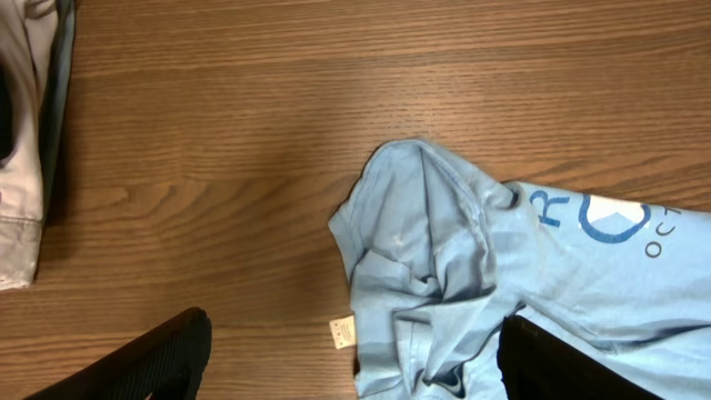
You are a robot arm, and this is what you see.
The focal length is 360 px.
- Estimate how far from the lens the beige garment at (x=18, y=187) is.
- About 9.1 in from the camera.
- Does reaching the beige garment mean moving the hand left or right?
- For the beige garment, it's left.
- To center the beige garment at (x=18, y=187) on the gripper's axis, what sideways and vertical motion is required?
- It's 8.6 in to the left and 0.8 in down in the gripper's frame.
